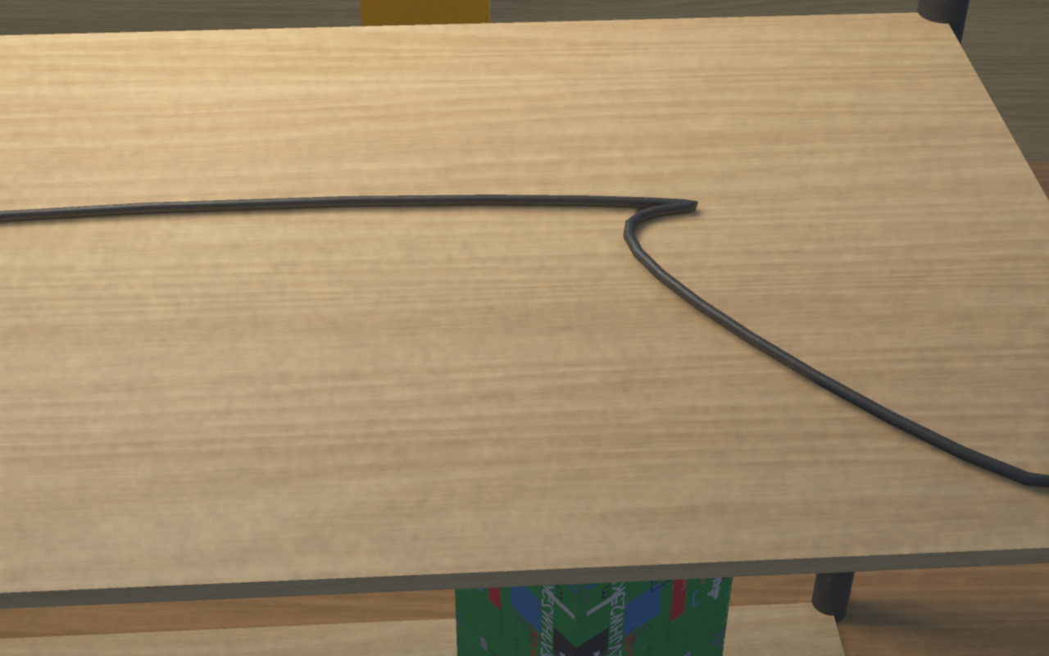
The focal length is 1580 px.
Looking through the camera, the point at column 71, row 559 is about 33.6 cm away.
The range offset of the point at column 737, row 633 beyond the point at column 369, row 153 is 24.2 cm.
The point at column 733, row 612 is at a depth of 71.2 cm.
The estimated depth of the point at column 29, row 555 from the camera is 33.7 cm.
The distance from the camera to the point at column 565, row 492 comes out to 35.2 cm.
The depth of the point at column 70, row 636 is 69.9 cm.
